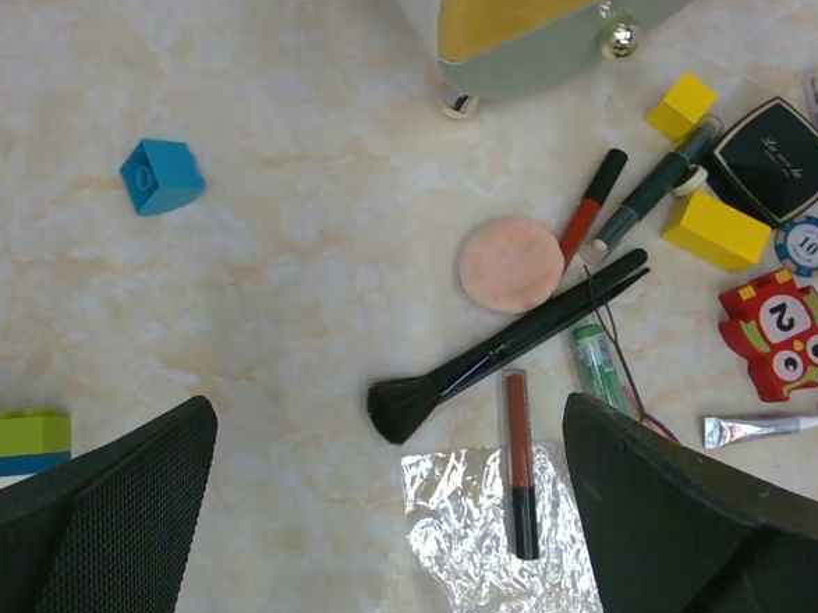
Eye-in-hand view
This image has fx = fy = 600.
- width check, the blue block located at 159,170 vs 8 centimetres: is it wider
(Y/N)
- N
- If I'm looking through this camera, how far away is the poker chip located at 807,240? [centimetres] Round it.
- Around 37 centimetres.
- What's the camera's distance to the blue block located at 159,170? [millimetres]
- 331 millimetres from the camera.
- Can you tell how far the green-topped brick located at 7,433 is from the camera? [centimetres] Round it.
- Around 30 centimetres.
